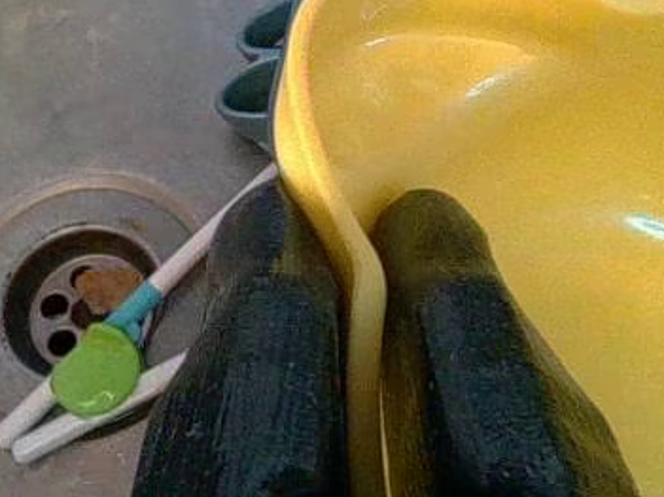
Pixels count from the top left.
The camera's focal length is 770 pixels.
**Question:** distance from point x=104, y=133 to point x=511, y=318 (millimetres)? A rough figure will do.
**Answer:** 216

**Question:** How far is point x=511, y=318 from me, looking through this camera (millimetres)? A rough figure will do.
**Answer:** 71

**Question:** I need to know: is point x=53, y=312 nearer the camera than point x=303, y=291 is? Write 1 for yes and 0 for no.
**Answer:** 0

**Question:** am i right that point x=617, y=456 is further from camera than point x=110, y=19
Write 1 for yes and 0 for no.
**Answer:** 0

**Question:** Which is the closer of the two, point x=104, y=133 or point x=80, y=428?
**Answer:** point x=80, y=428

